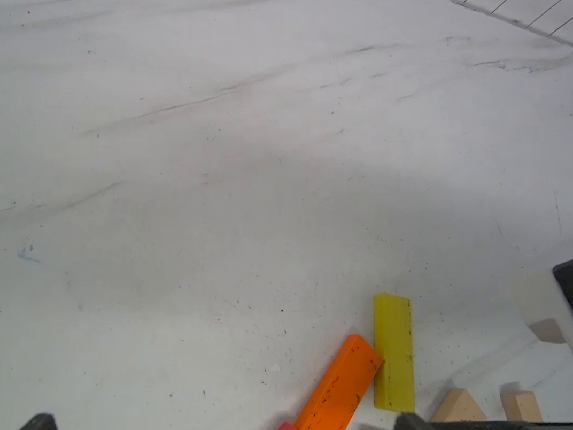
Prompt: Estimate the distance from the camera to the spot at <400, 374>.
Response: 31.6 cm

Prompt: Estimate the distance from the camera to the spot at <459, 292>.
Response: 39.7 cm

Prompt: Estimate the distance from the camera to the spot at <148, 396>.
Response: 23.2 cm

Prompt: Estimate the distance from the camera to the spot at <241, 276>.
Response: 29.2 cm

Prompt: Estimate the distance from the camera to the spot at <23, 382>.
Response: 19.8 cm

Prompt: Estimate the distance from the camera to the spot at <368, 405>.
Response: 30.9 cm

